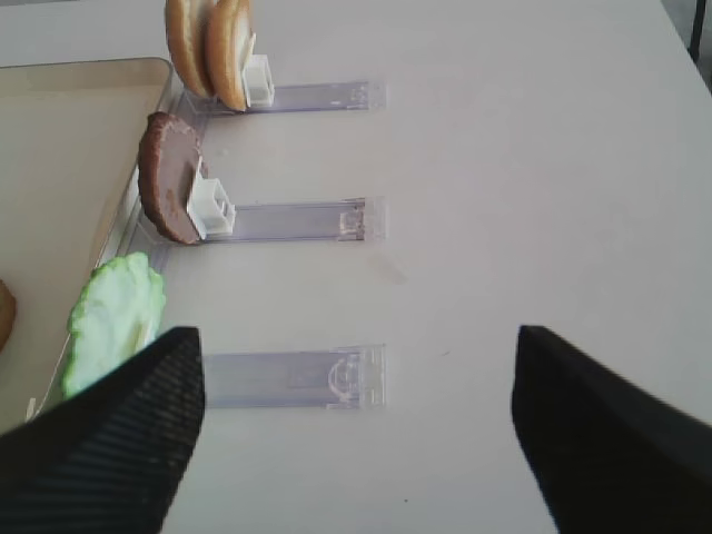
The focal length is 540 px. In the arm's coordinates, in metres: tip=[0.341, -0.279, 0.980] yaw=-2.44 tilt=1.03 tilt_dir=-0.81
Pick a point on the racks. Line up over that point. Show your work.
Racks: pixel (290, 376)
Going straight down, the gripper lands at: (395, 531)
Offset right in the picture ~ -0.062 m
Offset up in the picture ~ 0.088 m
Picture right, in the arm's axes = (cos(yaw), sin(yaw)) = (cos(-2.44), sin(-2.44)) = (-0.764, -0.645)
Picture up, in the arm's axes = (-sin(yaw), cos(yaw)) = (0.645, -0.764)
Move = offset right * picture right + offset up * picture up = -0.062 * (-0.764, -0.645) + 0.088 * (0.645, -0.764) = (0.104, -0.027) m
New position = tip + move = (0.341, -0.279) + (0.104, -0.027) = (0.445, -0.306) m
Length of the move = sqrt(0.104**2 + (-0.027)**2) = 0.107 m
Already lined up (within 0.02 m)? 0.107 >= 0.02, so no
